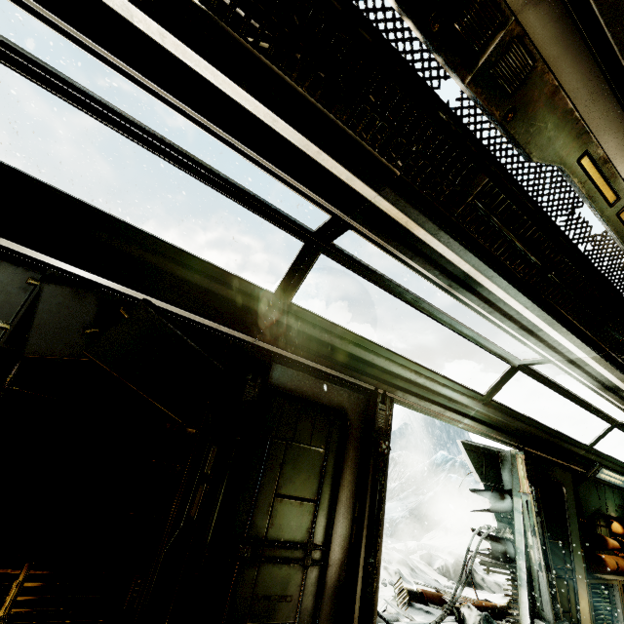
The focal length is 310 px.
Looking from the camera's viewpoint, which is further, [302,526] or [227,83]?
[302,526]

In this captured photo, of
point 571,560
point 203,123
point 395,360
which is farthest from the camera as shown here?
point 571,560

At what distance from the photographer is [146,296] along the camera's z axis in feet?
9.11

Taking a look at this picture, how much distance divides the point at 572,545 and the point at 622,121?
7011 mm

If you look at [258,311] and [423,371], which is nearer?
[258,311]

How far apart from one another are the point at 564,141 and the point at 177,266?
3.11 m

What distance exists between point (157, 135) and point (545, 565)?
7.51 meters

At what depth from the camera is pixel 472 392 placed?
178 inches

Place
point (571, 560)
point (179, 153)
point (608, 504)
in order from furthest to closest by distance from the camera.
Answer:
point (608, 504) > point (571, 560) > point (179, 153)

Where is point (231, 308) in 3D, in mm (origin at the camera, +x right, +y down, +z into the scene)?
(-779, -33, 3023)

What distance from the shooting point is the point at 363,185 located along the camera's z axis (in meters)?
2.25

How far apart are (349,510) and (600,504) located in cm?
692

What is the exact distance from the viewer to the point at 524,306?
318cm

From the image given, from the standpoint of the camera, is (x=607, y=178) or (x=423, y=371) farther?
(x=423, y=371)

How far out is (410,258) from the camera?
2869 millimetres

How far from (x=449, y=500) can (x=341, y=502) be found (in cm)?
1801

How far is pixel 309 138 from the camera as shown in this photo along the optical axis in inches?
79.0

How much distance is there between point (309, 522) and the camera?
3.17m

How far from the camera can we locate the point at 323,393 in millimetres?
3607

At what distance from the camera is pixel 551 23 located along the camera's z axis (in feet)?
5.81

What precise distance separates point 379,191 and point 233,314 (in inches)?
68.5

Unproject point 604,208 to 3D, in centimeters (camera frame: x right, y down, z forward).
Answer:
(242, -86, 259)

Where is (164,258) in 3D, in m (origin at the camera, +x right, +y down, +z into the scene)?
(-1.26, -0.45, 2.67)
